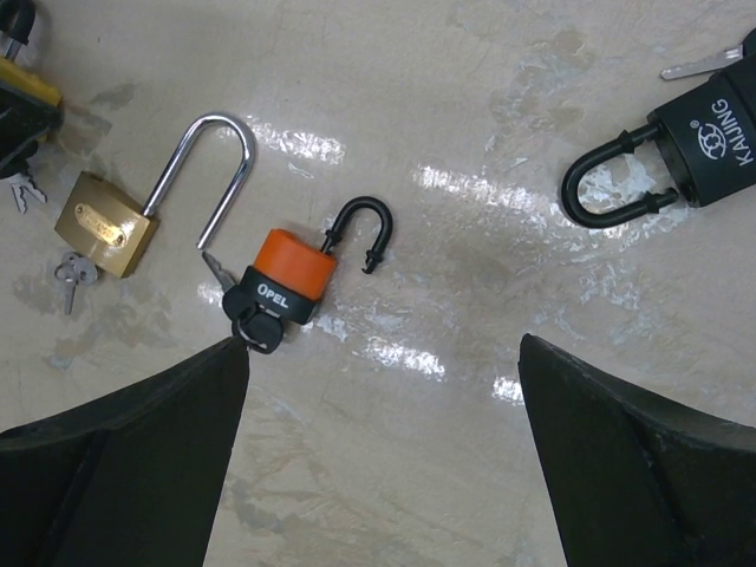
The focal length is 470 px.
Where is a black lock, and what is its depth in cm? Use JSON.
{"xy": [709, 130], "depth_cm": 21.0}
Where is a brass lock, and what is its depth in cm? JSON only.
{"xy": [106, 225], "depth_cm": 28.8}
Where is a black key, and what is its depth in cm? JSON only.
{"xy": [254, 325], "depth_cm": 27.5}
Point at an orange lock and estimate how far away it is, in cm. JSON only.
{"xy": [289, 278], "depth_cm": 26.3}
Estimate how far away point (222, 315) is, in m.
0.298
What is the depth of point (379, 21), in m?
0.256
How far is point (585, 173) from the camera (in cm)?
23.8
